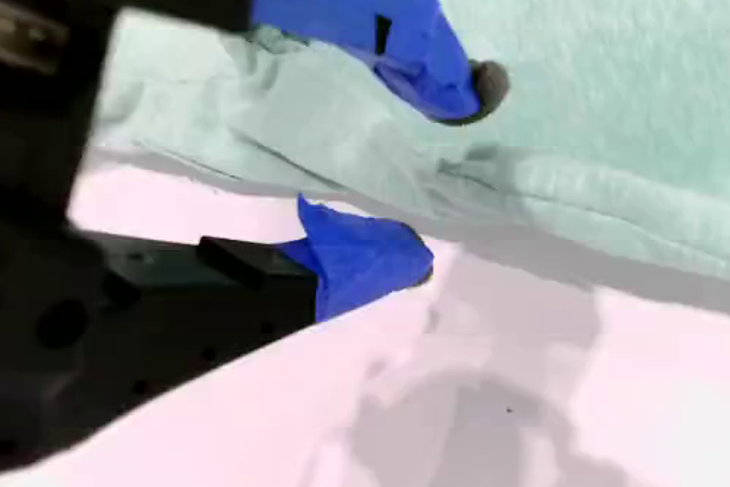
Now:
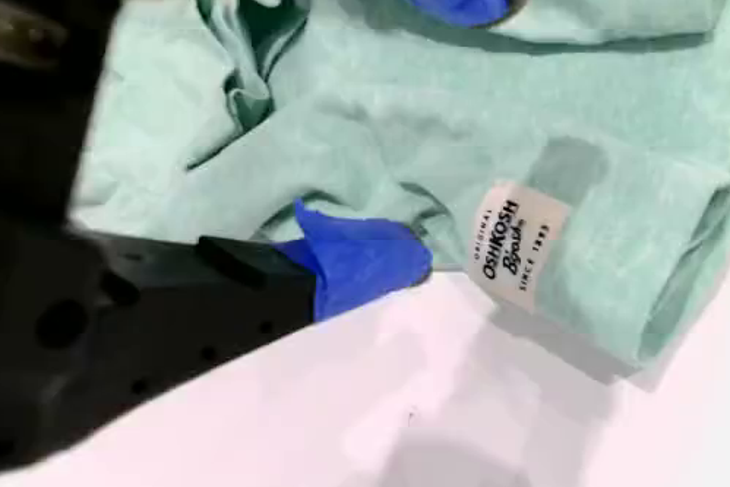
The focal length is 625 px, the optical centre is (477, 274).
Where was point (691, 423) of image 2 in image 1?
out of view
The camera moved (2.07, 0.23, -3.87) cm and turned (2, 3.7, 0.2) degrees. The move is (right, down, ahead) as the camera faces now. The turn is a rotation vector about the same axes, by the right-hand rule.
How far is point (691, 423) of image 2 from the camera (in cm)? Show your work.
In image 1: out of view, so can't triangulate
Depth ≈ 15.1 cm
